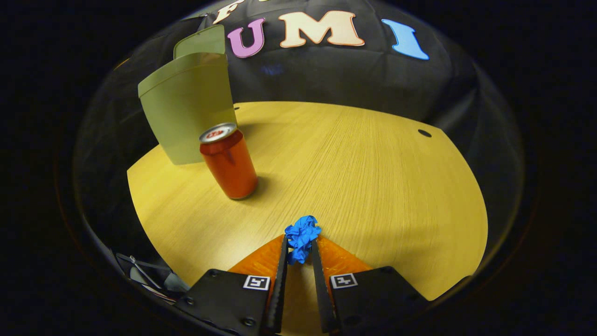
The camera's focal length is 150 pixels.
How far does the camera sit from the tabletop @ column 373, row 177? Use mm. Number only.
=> 243
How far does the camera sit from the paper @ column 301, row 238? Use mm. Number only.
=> 125
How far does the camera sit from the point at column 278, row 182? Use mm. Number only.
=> 250
